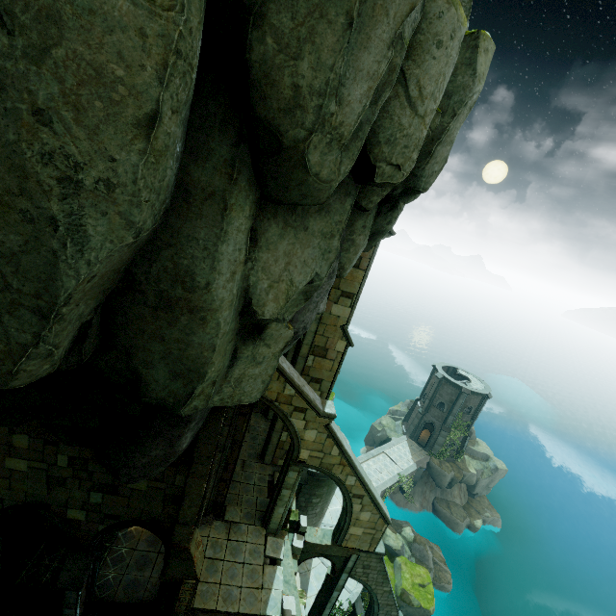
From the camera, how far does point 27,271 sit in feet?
9.80

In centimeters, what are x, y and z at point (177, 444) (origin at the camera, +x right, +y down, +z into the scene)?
(-325, 339, 767)

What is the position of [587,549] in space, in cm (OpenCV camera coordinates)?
(4363, 3762, 4806)

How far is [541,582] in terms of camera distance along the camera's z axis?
3991cm

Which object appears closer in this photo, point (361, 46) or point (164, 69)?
point (164, 69)

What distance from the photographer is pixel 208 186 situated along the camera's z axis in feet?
13.4

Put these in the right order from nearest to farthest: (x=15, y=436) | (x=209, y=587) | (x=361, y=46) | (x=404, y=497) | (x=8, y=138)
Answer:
(x=8, y=138), (x=361, y=46), (x=15, y=436), (x=209, y=587), (x=404, y=497)

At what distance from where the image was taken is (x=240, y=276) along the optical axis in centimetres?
496

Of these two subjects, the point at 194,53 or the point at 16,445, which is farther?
the point at 16,445

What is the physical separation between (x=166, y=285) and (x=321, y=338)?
13.0 m

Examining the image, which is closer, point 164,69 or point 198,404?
point 164,69

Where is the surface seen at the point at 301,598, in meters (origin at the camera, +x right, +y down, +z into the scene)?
(-0.28, 13.01, 13.80)

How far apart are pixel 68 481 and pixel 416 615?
29.2 meters

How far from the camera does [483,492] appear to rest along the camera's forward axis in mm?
40438

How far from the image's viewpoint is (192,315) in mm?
4781

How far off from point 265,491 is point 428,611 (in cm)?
1887

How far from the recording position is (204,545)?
14008 mm

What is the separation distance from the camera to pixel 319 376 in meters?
17.7

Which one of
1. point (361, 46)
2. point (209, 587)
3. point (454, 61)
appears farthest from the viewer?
point (209, 587)

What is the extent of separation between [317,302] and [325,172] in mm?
4602

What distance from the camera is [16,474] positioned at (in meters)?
8.68

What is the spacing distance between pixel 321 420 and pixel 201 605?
8325 millimetres

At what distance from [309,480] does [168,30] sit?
22699mm
